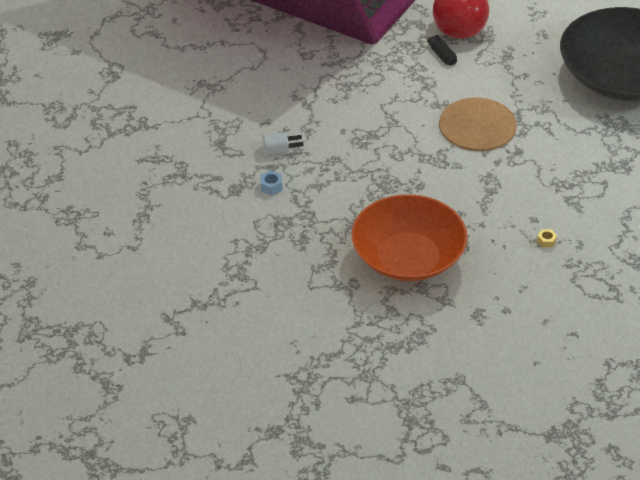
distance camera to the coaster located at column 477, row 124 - 2.07 meters
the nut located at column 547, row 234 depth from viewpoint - 1.94 meters
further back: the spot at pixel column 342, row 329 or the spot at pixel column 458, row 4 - the spot at pixel column 458, row 4
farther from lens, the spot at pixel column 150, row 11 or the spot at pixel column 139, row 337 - the spot at pixel column 150, row 11
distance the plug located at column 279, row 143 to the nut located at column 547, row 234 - 0.34 meters
